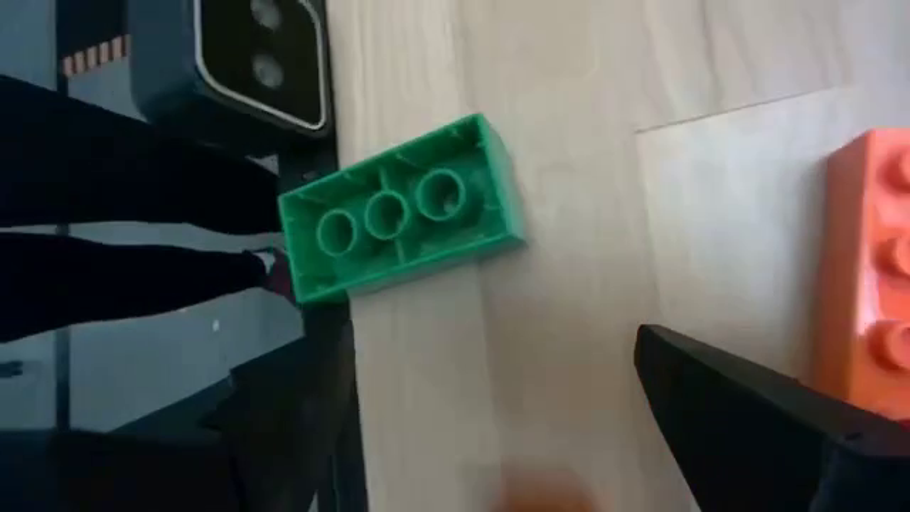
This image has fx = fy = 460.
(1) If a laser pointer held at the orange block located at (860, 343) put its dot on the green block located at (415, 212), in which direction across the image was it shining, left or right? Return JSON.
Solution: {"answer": "left"}
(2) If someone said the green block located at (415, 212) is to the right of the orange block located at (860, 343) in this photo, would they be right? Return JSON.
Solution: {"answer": "no"}
